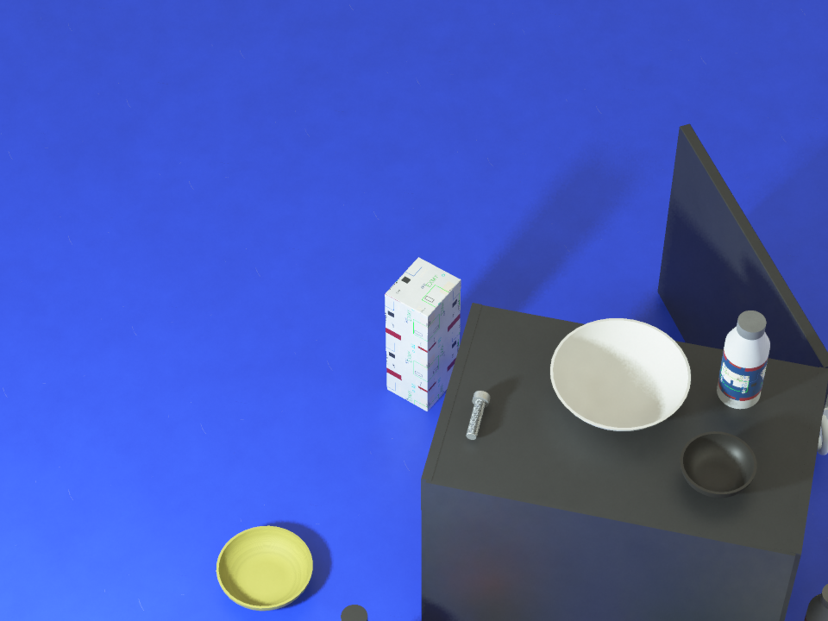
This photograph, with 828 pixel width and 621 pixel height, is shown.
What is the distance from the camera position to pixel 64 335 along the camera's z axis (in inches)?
111.16

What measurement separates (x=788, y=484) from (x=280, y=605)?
2.072 feet

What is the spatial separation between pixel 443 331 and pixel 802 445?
20.87 inches

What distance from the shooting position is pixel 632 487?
2279 mm

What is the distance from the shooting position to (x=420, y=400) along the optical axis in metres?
2.733

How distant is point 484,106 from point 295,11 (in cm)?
34.3

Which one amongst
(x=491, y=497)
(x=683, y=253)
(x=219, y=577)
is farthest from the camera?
(x=683, y=253)

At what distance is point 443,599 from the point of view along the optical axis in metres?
2.462

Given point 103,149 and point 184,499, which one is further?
point 103,149

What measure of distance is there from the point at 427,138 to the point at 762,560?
3.309 feet

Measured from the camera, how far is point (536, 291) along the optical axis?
112.83 inches

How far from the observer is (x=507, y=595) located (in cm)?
242.1

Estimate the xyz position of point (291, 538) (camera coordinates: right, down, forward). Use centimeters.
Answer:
(-14.8, 27.7, 259.3)

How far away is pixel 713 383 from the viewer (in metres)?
2.366

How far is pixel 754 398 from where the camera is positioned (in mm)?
2336

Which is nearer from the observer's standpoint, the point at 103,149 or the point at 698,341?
the point at 698,341

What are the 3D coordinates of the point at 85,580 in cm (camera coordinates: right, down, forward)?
(-39.7, 32.7, 258.6)
